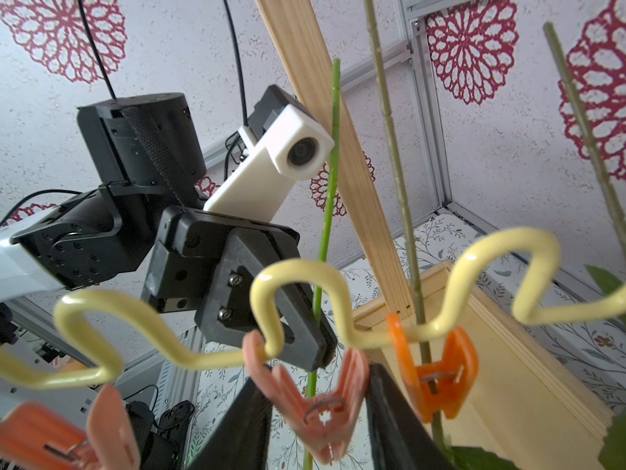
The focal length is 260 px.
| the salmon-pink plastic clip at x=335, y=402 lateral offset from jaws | Right 5 mm. |
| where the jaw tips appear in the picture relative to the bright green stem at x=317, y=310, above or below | Below. |
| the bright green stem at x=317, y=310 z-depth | 134 mm. |
